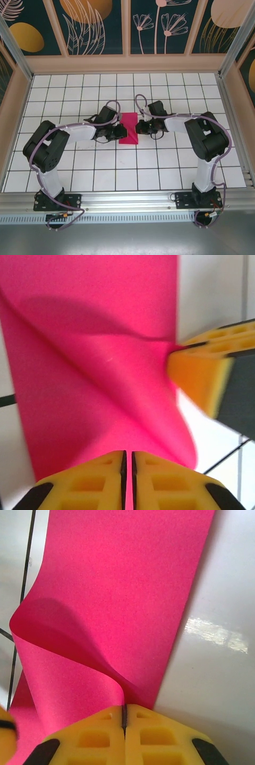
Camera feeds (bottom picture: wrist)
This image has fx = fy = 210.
Q: How far away does the paper @ (x=126, y=589) sit from the point where this was shot? Reply in plain English.
A: The paper @ (x=126, y=589) has a depth from the camera of 9.2 cm.
Q: Tell me which of the surface at (x=93, y=551) and the surface at (x=192, y=659) sits nearer to the lens. Reply in plain English.
A: Between the surface at (x=93, y=551) and the surface at (x=192, y=659), the one closer to the camera is the surface at (x=192, y=659).
Q: Depth-wise, which is further back, the surface at (x=204, y=545) or the surface at (x=59, y=518)? Reply in plain English.
A: Of the surface at (x=204, y=545) and the surface at (x=59, y=518), the more distant from the viewpoint is the surface at (x=59, y=518).
Q: I'm trying to tell which is farther from the camera, the surface at (x=7, y=555) or the surface at (x=226, y=568). Reply in plain English.
A: Of the surface at (x=7, y=555) and the surface at (x=226, y=568), the more remote from the camera is the surface at (x=7, y=555).
Q: dist the paper @ (x=126, y=589) to the surface at (x=226, y=568)? Reply in plain English.
A: Measured point to point, the paper @ (x=126, y=589) and the surface at (x=226, y=568) are 4.0 cm apart.
Q: What is the depth value of the surface at (x=177, y=575)? Reply in plain English.
A: The estimated depth of the surface at (x=177, y=575) from the camera is 7.9 cm.
